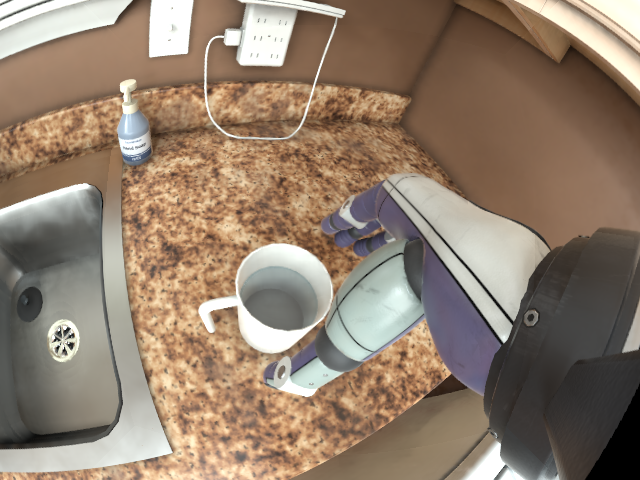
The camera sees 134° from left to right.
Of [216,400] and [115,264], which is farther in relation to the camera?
[115,264]

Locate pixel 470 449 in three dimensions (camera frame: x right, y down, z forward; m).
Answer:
(0.255, 0.355, 0.319)

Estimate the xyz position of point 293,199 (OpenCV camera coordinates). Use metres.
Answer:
(-0.045, -0.069, 0.461)

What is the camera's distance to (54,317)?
0.345m

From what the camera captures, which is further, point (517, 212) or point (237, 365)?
point (517, 212)

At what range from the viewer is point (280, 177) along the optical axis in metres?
0.484

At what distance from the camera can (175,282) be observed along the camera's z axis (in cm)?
31.7

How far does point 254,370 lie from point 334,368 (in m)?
0.229

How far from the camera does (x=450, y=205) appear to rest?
3.18 inches

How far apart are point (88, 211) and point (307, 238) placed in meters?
0.417

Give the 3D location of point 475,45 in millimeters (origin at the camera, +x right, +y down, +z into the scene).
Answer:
(388, -486, 486)

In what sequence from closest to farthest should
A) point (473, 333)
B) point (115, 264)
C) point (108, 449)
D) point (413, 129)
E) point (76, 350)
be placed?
point (473, 333) < point (108, 449) < point (115, 264) < point (76, 350) < point (413, 129)

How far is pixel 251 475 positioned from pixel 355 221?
28.4 cm

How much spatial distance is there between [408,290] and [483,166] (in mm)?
667

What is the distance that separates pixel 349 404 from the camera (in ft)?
0.955

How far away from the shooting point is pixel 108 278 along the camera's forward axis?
0.924ft

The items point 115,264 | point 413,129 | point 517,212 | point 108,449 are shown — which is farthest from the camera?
point 413,129

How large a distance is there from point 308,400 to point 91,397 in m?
0.394

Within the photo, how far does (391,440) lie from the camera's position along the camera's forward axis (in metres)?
0.566

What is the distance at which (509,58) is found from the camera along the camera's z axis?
16.83 inches

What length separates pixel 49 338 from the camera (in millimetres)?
319

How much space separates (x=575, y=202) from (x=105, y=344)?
0.970 metres

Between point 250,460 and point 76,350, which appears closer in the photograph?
point 250,460
